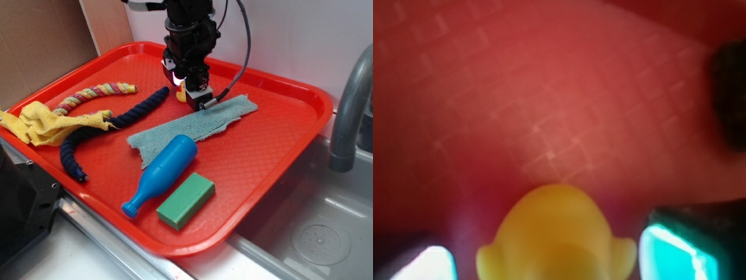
* **the spot at pixel (496, 153) range from camera:** 0.06 meters
* **3D distance between the spot at pixel (426, 35) and the spot at pixel (449, 161):** 0.03 meters
* **the spot at pixel (542, 25) distance from lens:** 0.07 meters
